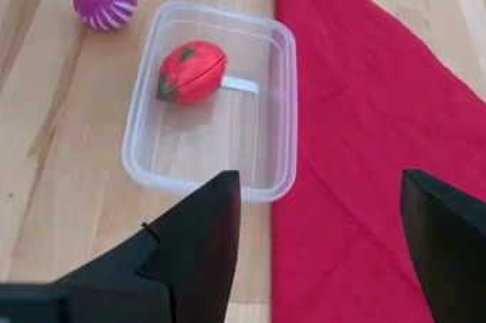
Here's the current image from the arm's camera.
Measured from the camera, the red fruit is 360 millimeters away.
